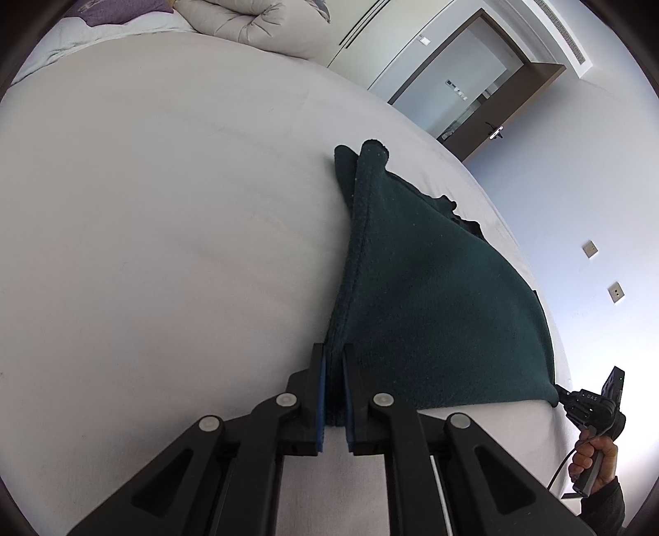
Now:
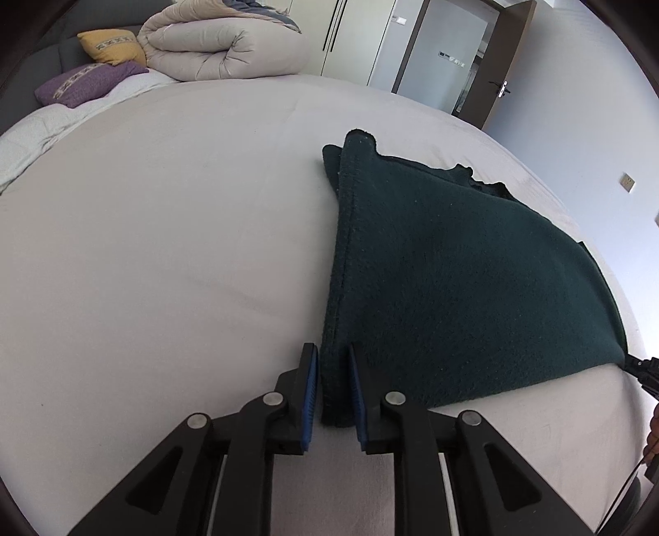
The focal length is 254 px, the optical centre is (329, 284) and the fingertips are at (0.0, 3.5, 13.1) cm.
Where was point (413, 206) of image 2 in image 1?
[411, 229]
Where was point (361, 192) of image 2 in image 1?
[374, 205]
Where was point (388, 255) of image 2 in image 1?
[387, 270]
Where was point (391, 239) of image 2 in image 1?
[391, 256]
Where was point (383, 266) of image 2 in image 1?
[383, 280]
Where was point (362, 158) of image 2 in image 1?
[377, 170]
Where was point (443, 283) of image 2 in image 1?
[425, 305]
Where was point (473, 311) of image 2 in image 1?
[444, 334]
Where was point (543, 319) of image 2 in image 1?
[493, 352]
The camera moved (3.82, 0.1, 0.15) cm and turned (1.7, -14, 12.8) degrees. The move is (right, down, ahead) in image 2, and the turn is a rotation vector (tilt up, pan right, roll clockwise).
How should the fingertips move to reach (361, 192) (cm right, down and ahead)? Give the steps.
Match in image 1: (374, 205)
Lens distortion: small
With the camera's turn undone = (374, 205) rotated by (-1.7, 14, -12.8) degrees = (421, 193)
Disparity in x = 421 − 361 = 60 px
Pixels from centre = 421 − 329 = 92 px
Depth = (focal length × move right − pixels from centre × move ahead) ÷ disparity = (254 × 3.82 − 92 × 0.15) ÷ 60 = (970.28 − 13.8) ÷ 60 = 956.48 ÷ 60 = 15.9 cm
Right of the camera ≈ 2.1 cm
Down from the camera ≈ -6.1 cm
Offset = (right, down, depth) − fingertips = (2.1, -6.1, 15.9) − (0.0, 3.5, 13.1) = (2.1, -9.6, 2.8) cm
Would closing now pinch that exact spot? no
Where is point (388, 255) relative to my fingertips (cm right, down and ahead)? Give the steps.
Match in image 1: (387, 270)
Lens distortion: small
With the camera's turn undone = (387, 270) rotated by (-1.7, 14, -12.8) degrees = (453, 256)
Disparity in x = 453 − 388 = 65 px
Pixels from centre = 453 − 329 = 124 px
Depth = (focal length × move right − pixels from centre × move ahead) ÷ disparity = (254 × 3.82 − 124 × 0.15) ÷ 65 = (970.28 − 18.6) ÷ 65 = 951.68 ÷ 65 = 14.6 cm
Right of the camera = (x − centre x) × depth ÷ focal length = (388 − 329) × 14.6 ÷ 254 = 3.4 cm
Down from the camera = (y − centre y) × depth ÷ focal length = (255 − 284) × 14.6 ÷ 254 = -1.7 cm
Offset = (right, down, depth) − fingertips = (3.4, -1.7, 14.6) − (0.0, 3.5, 13.1) = (3.4, -5.2, 1.5) cm
Would closing now pinch that exact spot? no
